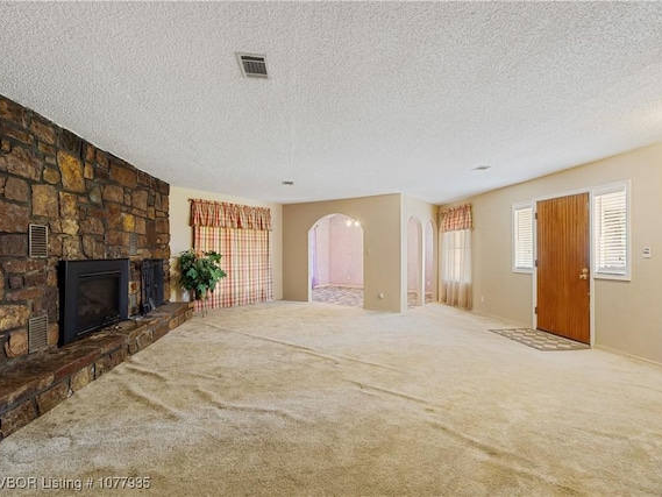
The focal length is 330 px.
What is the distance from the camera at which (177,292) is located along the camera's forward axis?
20.2 ft

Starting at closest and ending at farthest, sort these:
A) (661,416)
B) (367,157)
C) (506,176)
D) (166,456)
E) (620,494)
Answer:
1. (620,494)
2. (166,456)
3. (661,416)
4. (367,157)
5. (506,176)

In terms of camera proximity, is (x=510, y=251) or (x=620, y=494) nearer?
(x=620, y=494)

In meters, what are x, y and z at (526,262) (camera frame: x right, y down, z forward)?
(3.14, 0.22, 5.20)

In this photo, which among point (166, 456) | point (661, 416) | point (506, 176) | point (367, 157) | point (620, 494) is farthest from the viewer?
point (506, 176)

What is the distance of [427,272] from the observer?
8.99 meters

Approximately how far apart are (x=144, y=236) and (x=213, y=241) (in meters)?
1.81

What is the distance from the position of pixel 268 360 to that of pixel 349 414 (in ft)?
4.77

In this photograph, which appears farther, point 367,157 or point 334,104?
point 367,157

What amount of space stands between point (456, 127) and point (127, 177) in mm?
4013

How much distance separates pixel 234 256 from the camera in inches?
277

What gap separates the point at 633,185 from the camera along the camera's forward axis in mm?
3614

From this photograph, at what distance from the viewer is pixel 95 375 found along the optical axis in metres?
3.02

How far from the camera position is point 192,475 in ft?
5.81

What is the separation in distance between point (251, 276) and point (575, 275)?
5.89 meters

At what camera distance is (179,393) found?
9.05 feet

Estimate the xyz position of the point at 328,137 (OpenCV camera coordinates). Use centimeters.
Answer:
(-2, -109, 327)

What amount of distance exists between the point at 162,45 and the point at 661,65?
2923 millimetres

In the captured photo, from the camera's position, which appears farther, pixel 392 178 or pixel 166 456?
pixel 392 178

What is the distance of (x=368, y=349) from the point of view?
3915 millimetres

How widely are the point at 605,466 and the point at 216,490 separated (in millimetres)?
2075

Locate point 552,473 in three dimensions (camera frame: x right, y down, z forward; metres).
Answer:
(1.18, 1.19, 1.72)

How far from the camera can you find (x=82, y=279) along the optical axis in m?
3.33
